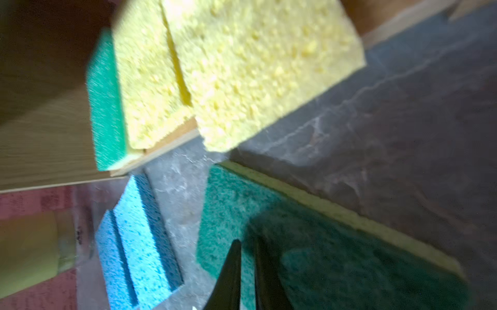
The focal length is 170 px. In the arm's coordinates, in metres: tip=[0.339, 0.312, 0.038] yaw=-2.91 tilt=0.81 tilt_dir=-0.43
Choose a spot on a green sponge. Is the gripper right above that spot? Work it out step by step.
Green sponge: at (351, 264)
Where the gripper would land: (249, 246)
Gap right in the picture ~ 0.049 m
Gap up in the picture ~ 0.007 m (measured in the arm's xy plane; from this camera angle, the point appears below the landing spot)
Picture right, in the arm's axes = (cos(yaw), sin(yaw)) = (cos(-2.91), sin(-2.91)) = (-0.973, -0.230)
Picture up, in the arm's axes = (-sin(yaw), cos(yaw)) = (0.230, -0.973)
Move = gap right * picture right + gap up * picture up = 0.049 * (-0.973, -0.230) + 0.007 * (0.230, -0.973) = (-0.046, -0.018) m
Goal = tip + move = (0.339, 0.312) + (-0.046, -0.018) = (0.293, 0.294) m
Length of the move = sqrt((-0.046)**2 + (-0.018)**2) = 0.049 m
Lined up (within 0.02 m)? 0.049 >= 0.02, so no
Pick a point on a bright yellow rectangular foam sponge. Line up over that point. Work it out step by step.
Bright yellow rectangular foam sponge: at (263, 54)
Where the gripper would land: (249, 246)
Gap right in the picture ~ 0.021 m
Gap up in the picture ~ 0.088 m
Picture right, in the arm's axes = (cos(yaw), sin(yaw)) = (cos(-2.91), sin(-2.91)) = (-0.973, -0.230)
Picture up, in the arm's axes = (-sin(yaw), cos(yaw)) = (0.230, -0.973)
Move = gap right * picture right + gap up * picture up = 0.021 * (-0.973, -0.230) + 0.088 * (0.230, -0.973) = (0.000, -0.090) m
Goal = tip + move = (0.339, 0.312) + (0.000, -0.090) = (0.339, 0.222) m
Length of the move = sqrt(0.000**2 + (-0.090)**2) = 0.090 m
Lined up before moving (within 0.02 m)? 0.090 >= 0.02, so no
